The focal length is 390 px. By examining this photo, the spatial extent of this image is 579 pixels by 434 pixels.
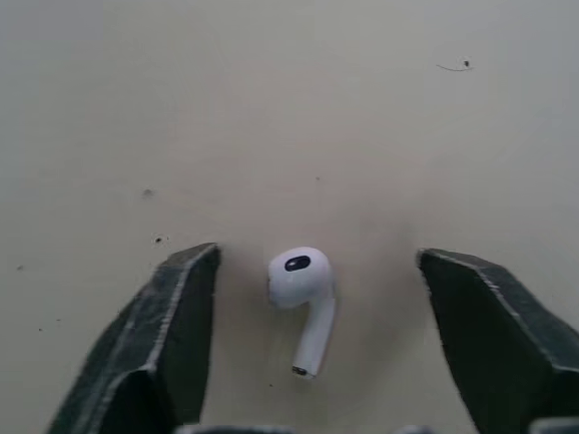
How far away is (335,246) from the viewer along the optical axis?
0.11m

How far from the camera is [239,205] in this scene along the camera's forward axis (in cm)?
10.8

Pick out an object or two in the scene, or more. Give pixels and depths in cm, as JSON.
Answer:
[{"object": "loose earbud", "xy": [302, 286], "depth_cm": 10.4}]

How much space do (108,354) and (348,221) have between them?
68 millimetres

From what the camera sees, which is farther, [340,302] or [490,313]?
[340,302]

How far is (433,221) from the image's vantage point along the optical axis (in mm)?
109

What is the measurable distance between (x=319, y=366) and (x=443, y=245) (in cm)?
4.8

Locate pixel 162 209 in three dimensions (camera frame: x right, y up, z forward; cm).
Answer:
(-3.4, 0.2, 10.7)

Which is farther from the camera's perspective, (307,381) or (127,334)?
(307,381)

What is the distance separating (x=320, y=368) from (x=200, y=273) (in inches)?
1.73

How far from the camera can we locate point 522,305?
68mm

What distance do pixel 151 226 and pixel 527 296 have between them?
3.51 inches

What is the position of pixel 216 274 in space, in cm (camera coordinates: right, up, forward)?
(-1.9, -1.5, 10.4)

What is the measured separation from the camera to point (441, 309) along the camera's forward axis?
0.302 feet

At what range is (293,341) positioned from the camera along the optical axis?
0.354 feet

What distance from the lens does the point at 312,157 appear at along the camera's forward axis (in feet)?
0.36

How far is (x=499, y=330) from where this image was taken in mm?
69

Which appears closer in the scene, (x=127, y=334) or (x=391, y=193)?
(x=127, y=334)
